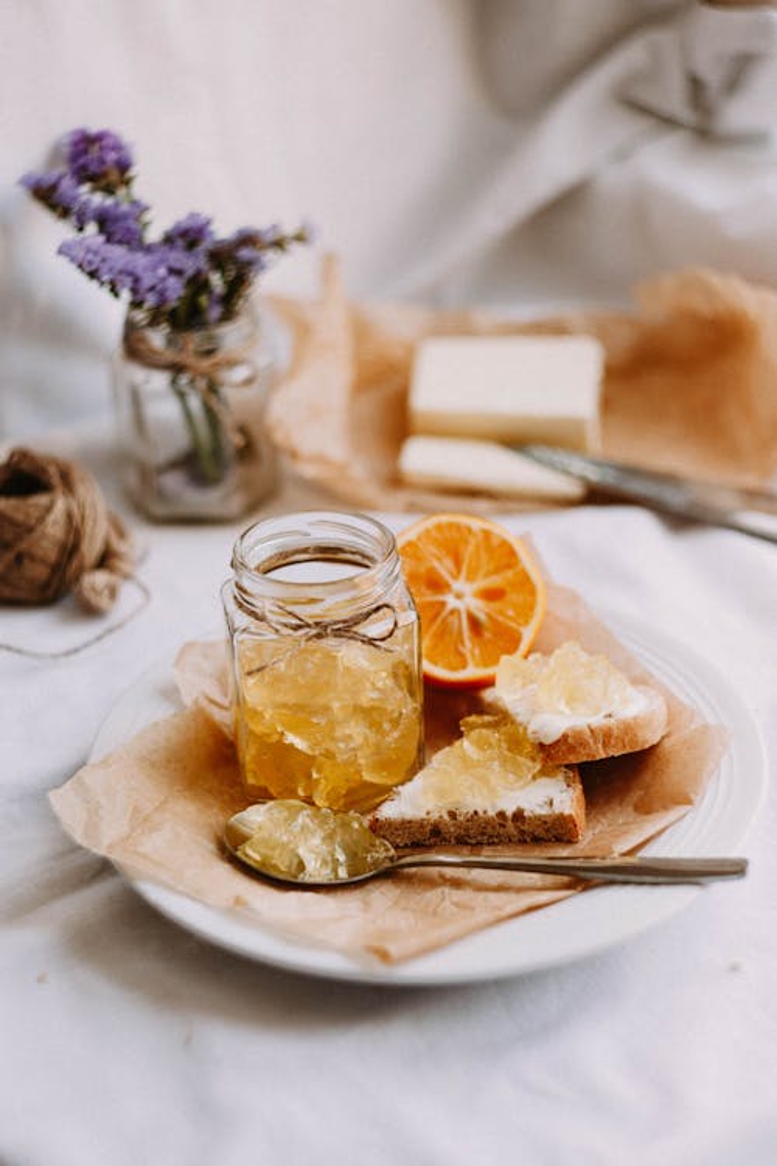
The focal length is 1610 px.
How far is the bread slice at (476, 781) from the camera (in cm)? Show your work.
Edges: (370, 818), (585, 808)
Actual size ≈ 6.2 cm
Size in the image = √((585 - 370)² + (818 - 808)²) = 215 px
Distance from the camera = focal length · actual size / size in the image = 1610 · 6.2 / 215 = 46.4 cm
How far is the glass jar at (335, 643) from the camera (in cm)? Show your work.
Edges: (312, 513), (339, 811)
Actual size ≈ 8.9 cm
Size in the image = √((339 - 312)² + (811 - 513)²) = 299 px
Distance from the camera = focal length · actual size / size in the image = 1610 · 8.9 / 299 = 47.9 cm
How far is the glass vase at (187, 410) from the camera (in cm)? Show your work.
Edges: (248, 301), (248, 515)
Actual size ≈ 9.2 cm
Size in the image = 515 - 301 = 214 px
Distance from the camera = focal length · actual size / size in the image = 1610 · 9.2 / 214 = 69.2 cm
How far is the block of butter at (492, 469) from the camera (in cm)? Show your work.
Edges: (397, 466), (586, 487)
Actual size ≈ 8.3 cm
Size in the image = √((586 - 397)² + (487 - 466)²) = 190 px
Distance from the camera = focal length · actual size / size in the image = 1610 · 8.3 / 190 = 70.3 cm
